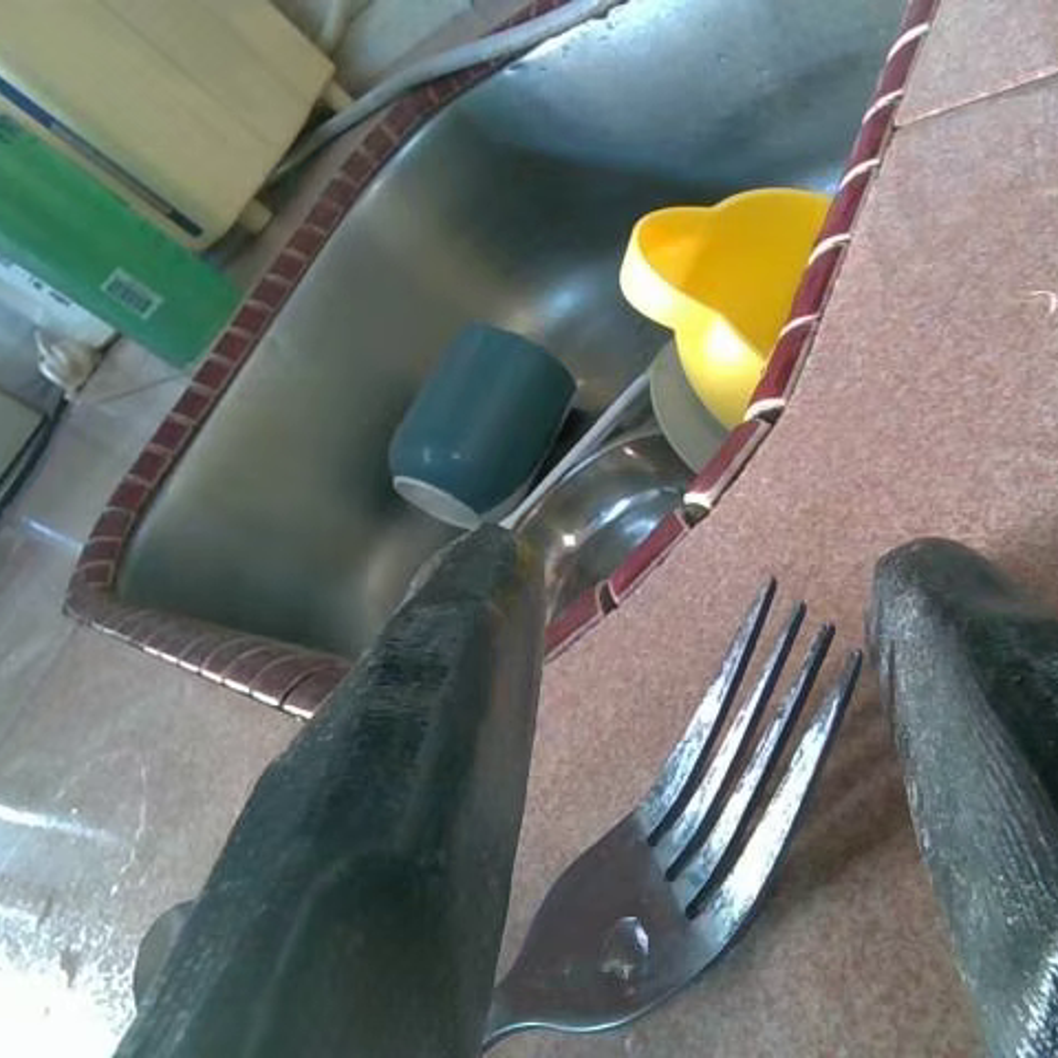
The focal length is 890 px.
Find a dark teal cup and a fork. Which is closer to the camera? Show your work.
Dark teal cup: pixel (470, 441), depth ≈ 45.8 cm
Fork: pixel (662, 893), depth ≈ 10.7 cm
Depths: 10.7 < 45.8
Answer: fork
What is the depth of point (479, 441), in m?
0.458
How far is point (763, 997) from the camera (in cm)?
9.5
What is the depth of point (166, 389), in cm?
51.3
